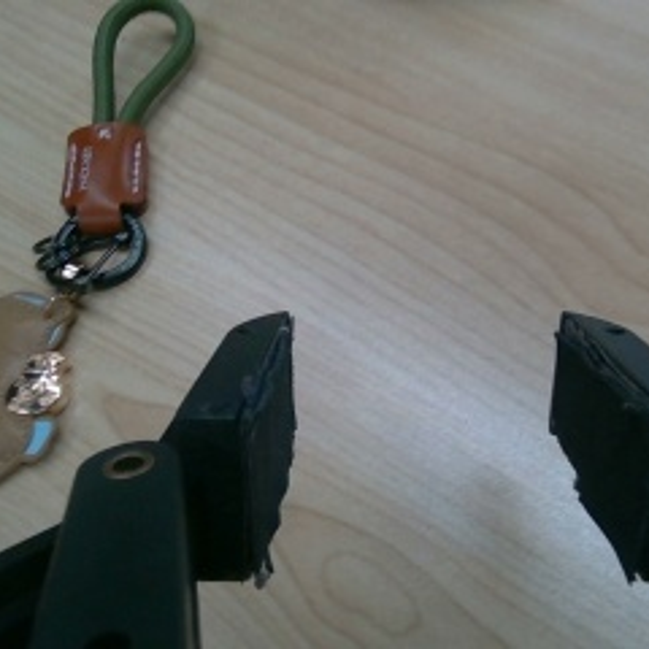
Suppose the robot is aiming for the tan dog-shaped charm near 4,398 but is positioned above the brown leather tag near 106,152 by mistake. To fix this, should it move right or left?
left
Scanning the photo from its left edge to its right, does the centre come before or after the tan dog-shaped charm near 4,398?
after
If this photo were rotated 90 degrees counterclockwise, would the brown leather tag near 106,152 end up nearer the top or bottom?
bottom
